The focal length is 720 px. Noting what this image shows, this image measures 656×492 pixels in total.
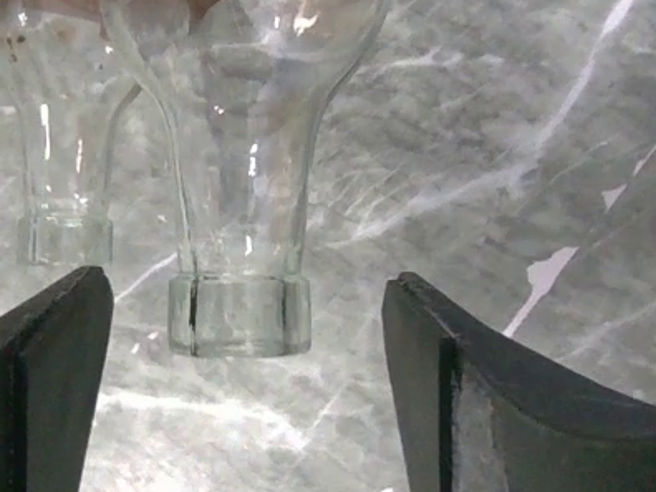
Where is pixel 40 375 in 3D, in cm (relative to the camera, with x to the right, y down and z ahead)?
(-4.4, 2.0, 10.7)

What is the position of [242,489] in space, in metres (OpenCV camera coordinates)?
(-0.034, 0.095, 0.286)

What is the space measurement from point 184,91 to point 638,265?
0.194 metres

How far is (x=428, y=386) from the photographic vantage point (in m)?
0.113

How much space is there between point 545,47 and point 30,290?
0.233 meters

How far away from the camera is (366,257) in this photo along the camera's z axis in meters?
0.284

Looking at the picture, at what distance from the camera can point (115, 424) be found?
0.293 m

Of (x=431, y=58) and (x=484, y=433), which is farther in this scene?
(x=431, y=58)

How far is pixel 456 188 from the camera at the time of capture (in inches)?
11.08

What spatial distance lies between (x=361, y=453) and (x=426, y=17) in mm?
172

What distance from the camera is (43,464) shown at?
11.0cm

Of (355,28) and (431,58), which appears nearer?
(355,28)

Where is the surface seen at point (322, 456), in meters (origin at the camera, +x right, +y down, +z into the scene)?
(-0.003, 0.080, 0.283)

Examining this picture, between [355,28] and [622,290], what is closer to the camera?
[355,28]

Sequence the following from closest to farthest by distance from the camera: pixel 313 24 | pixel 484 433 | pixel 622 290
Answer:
1. pixel 484 433
2. pixel 313 24
3. pixel 622 290

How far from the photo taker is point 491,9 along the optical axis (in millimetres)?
283

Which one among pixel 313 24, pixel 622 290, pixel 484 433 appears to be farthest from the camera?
pixel 622 290

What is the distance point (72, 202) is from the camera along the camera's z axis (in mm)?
233

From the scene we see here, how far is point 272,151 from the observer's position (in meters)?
0.152

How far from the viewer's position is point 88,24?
0.736 feet

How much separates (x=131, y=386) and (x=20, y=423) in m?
0.200

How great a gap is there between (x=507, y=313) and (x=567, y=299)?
0.87 inches

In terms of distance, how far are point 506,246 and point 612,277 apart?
39mm
